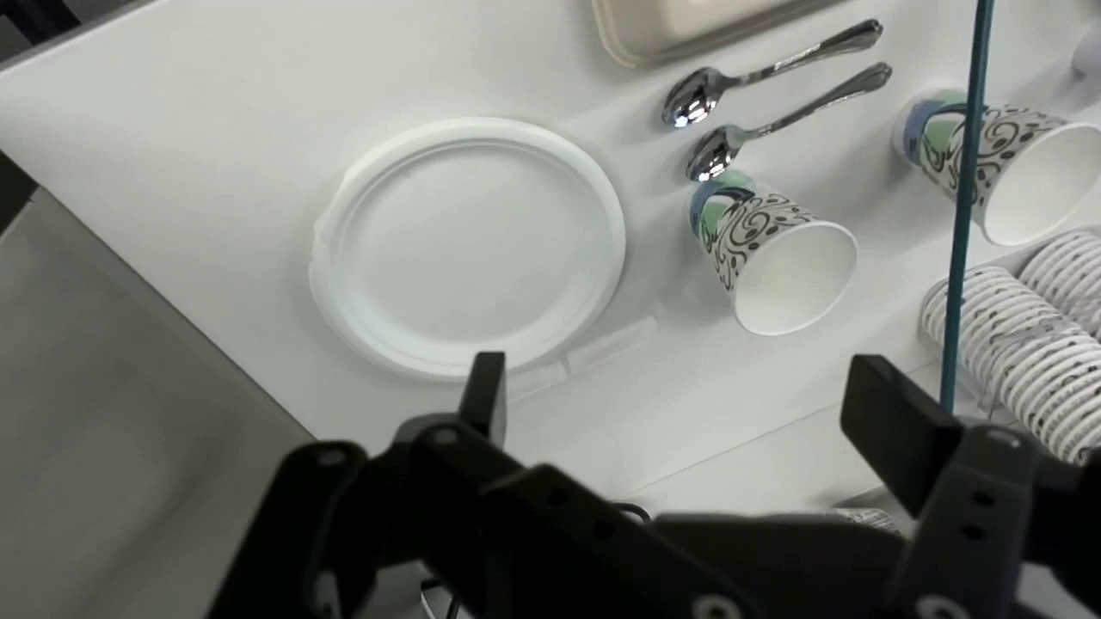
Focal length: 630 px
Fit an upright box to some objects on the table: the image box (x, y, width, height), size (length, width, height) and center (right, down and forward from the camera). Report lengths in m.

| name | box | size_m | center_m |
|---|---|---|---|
| patterned paper cup | [689, 170, 169, 165] | [0.081, 0.081, 0.113] | [0.145, -0.053, 0.450] |
| silver metal spoon | [661, 19, 222, 109] | [0.163, 0.027, 0.019] | [0.152, -0.163, 0.426] |
| silver metal spoon | [686, 62, 207, 120] | [0.165, 0.025, 0.018] | [0.172, -0.137, 0.454] |

